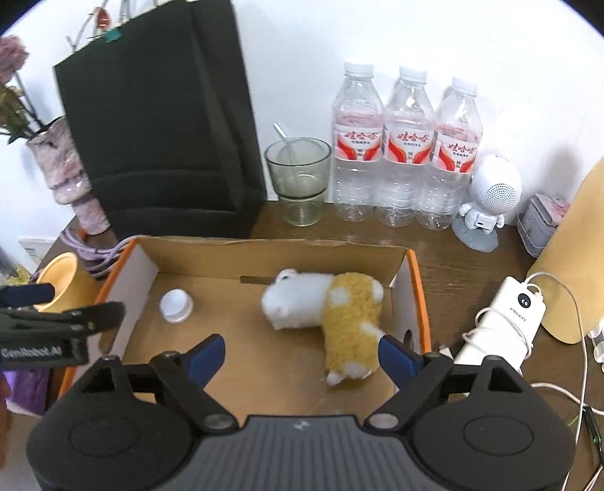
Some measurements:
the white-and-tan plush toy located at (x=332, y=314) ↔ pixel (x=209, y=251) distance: 162mm
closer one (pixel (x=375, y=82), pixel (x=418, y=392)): Pixel (x=418, y=392)
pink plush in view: No
